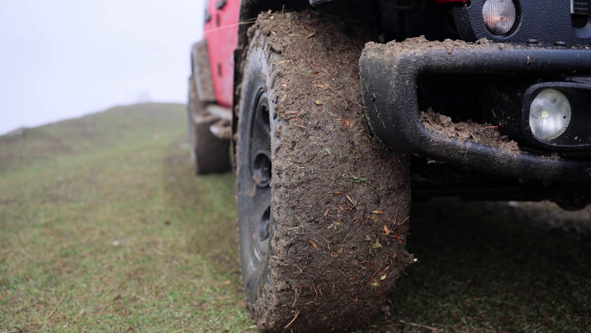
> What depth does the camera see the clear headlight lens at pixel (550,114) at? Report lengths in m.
1.154 m
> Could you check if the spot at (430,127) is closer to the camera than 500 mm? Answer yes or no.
No
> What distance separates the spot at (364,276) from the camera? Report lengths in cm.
130.7 cm
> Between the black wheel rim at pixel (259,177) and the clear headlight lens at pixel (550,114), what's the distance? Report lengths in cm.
81.5 cm
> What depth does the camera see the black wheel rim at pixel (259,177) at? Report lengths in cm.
171.0 cm
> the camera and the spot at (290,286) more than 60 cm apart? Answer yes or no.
Yes
